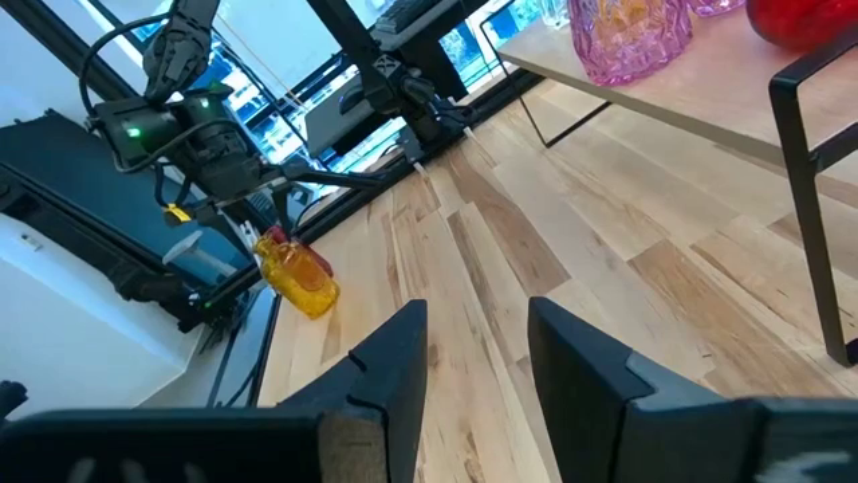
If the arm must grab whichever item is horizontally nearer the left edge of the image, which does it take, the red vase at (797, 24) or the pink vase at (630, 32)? the pink vase
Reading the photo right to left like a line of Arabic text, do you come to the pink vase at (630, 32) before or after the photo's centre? before
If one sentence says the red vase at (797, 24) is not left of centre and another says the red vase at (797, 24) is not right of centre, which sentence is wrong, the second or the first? the second
